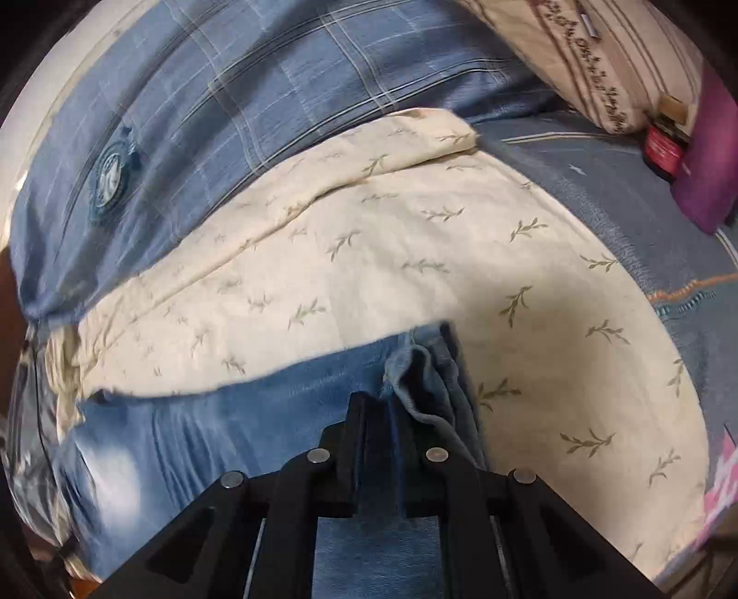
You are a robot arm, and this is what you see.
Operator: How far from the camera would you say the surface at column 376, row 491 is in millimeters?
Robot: 96 millimeters
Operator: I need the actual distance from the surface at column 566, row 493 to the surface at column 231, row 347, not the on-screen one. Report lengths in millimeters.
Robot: 212 millimeters
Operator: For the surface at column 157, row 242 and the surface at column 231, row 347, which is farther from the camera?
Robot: The surface at column 157, row 242
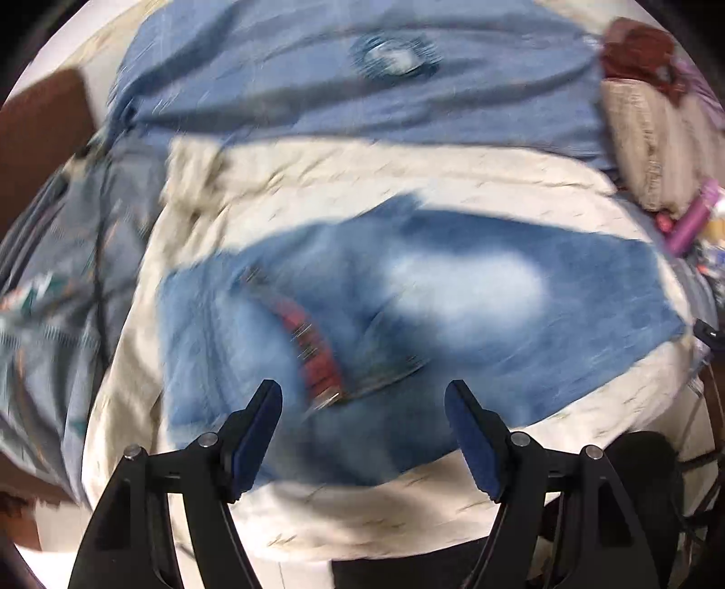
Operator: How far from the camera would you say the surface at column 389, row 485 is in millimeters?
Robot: 156 millimeters
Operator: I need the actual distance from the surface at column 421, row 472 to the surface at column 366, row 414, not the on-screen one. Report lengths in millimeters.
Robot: 61 millimeters
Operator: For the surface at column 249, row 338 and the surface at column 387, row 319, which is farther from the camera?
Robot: The surface at column 387, row 319
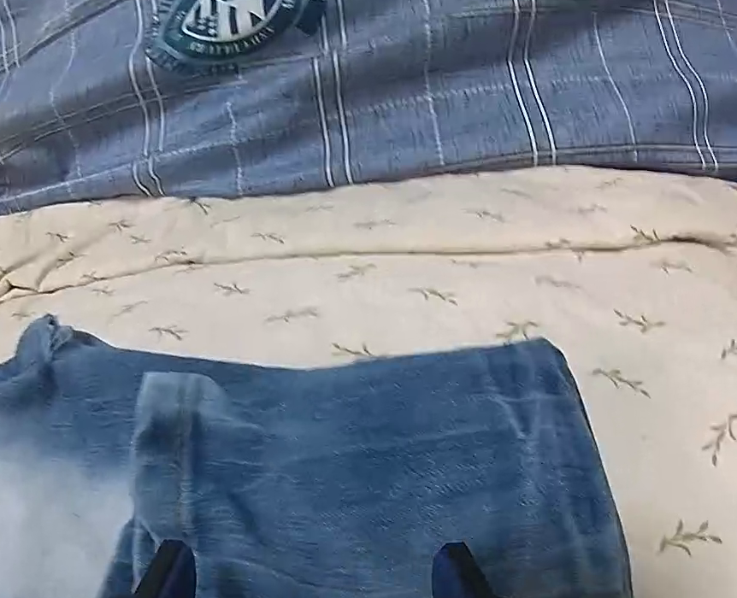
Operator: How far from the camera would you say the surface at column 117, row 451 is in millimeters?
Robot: 178 millimeters
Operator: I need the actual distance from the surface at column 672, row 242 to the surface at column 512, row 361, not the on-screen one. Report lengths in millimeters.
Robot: 202 millimeters
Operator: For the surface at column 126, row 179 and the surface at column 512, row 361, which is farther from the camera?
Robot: The surface at column 126, row 179
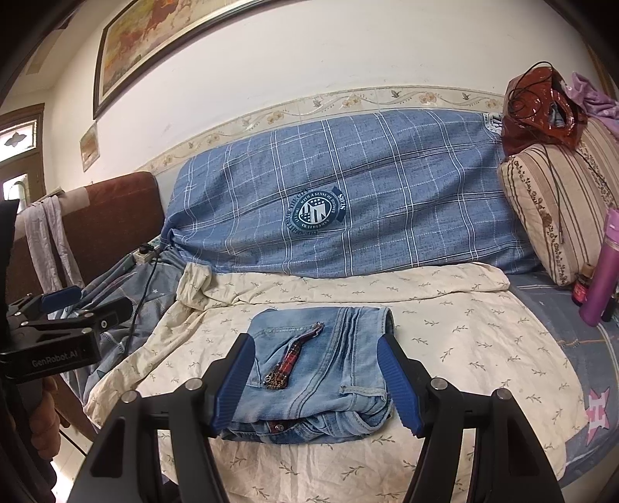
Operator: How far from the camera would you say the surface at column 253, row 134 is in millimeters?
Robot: 821 millimeters
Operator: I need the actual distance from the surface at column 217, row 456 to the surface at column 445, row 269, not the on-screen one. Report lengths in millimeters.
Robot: 540 millimeters
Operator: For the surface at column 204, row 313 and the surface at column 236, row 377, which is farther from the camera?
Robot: The surface at column 204, row 313
